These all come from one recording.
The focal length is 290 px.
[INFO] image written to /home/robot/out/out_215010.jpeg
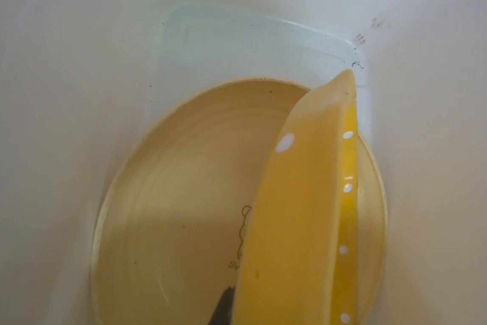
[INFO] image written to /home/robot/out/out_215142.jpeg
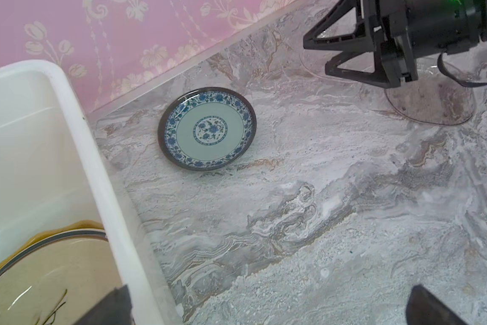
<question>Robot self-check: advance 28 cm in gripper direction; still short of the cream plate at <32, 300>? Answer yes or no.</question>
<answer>No</answer>
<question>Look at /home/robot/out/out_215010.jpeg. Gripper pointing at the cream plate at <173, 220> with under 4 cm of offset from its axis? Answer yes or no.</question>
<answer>No</answer>
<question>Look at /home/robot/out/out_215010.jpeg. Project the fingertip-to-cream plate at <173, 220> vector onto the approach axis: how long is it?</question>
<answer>7.5 cm</answer>
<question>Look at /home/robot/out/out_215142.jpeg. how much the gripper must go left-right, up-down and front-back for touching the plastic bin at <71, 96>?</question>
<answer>Left 17.7 cm / up 0.4 cm / forward 18.4 cm</answer>
